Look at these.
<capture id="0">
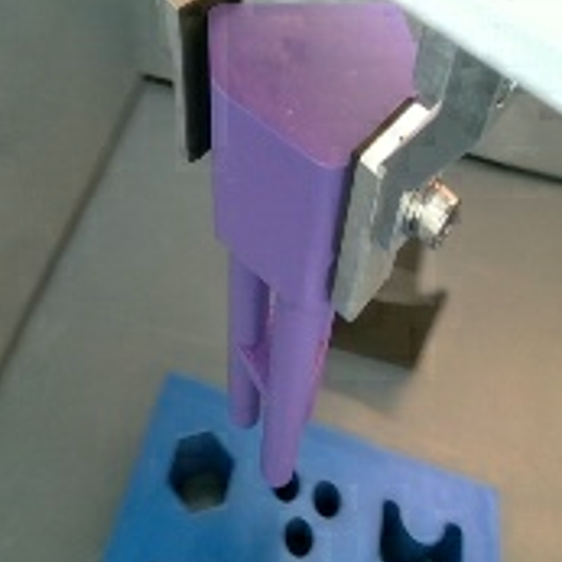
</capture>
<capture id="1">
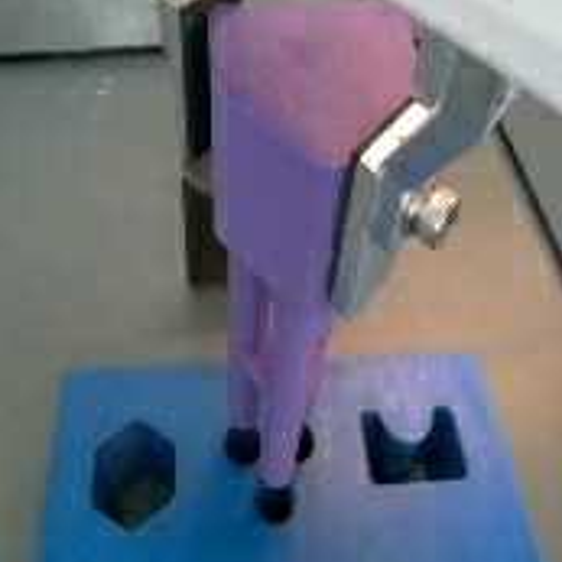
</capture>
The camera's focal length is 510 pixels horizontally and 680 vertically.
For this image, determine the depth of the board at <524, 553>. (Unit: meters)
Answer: Its depth is about 0.239 meters.
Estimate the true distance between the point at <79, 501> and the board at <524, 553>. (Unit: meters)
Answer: Roughly 0.208 meters in a straight line.
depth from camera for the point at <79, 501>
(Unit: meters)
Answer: Roughly 0.229 meters from the viewpoint.
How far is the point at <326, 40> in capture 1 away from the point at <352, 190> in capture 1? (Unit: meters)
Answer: It's about 0.041 meters.
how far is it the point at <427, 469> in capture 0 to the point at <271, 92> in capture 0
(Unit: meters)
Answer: 0.256 meters or so.
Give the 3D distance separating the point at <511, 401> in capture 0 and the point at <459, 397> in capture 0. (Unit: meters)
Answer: roughly 0.044 meters
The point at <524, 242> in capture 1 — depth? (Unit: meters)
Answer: I'd say 0.416 meters.
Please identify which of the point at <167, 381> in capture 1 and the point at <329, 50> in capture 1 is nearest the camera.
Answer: The point at <329, 50> in capture 1 is closest.
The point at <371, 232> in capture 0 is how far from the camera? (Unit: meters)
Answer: I'd say 0.136 meters.
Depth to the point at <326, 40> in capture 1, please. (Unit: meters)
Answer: About 0.153 meters.
